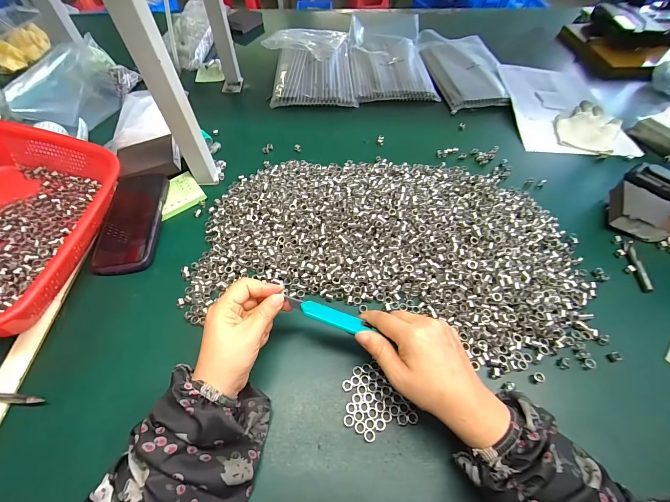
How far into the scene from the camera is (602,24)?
798mm

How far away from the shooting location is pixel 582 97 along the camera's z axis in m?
0.648

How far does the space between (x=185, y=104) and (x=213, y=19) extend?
330 millimetres

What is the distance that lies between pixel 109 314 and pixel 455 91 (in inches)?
29.85

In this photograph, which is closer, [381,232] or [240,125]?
[381,232]

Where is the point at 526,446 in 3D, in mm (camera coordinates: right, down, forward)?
(146, 148, 223)

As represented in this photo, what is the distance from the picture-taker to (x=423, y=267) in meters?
0.383

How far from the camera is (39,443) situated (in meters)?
0.286

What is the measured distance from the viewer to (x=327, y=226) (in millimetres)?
412

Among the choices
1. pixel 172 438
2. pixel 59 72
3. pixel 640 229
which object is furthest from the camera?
pixel 59 72

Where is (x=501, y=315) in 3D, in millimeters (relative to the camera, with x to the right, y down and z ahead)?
(194, 75, 342)

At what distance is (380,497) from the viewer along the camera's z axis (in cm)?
26.3

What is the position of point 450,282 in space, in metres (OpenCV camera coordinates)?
(0.147, 0.039, 0.372)

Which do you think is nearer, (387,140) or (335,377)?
(335,377)

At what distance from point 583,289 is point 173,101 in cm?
57.9

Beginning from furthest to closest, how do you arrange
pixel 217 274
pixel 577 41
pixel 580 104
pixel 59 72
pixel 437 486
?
1. pixel 577 41
2. pixel 580 104
3. pixel 59 72
4. pixel 217 274
5. pixel 437 486

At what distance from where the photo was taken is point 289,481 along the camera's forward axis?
271mm

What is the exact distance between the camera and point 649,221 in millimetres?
408

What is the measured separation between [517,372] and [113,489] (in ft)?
1.270

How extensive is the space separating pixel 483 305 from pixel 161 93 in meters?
0.473

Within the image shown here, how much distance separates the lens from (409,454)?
28.2cm

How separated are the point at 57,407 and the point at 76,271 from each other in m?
0.173
